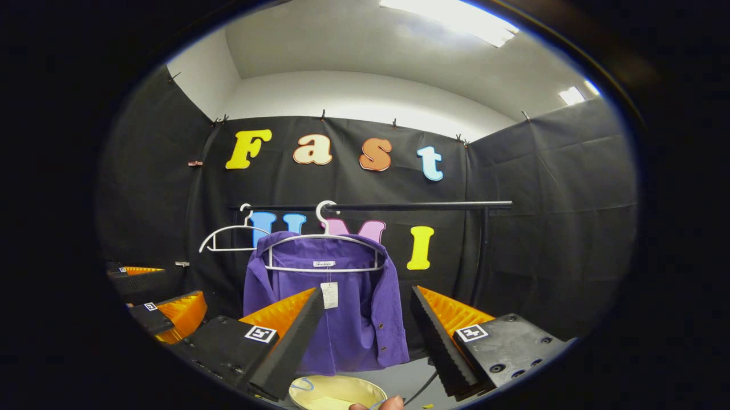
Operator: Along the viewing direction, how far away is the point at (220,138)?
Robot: About 0.822 m from the camera.
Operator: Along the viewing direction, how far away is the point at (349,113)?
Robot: About 1.157 m from the camera.
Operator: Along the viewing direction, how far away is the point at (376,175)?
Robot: About 1.063 m from the camera.
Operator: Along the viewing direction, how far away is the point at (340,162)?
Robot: About 1.027 m from the camera.
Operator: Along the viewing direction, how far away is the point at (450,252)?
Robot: About 1.101 m from the camera.
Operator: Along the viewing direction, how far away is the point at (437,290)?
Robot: About 1.041 m from the camera.
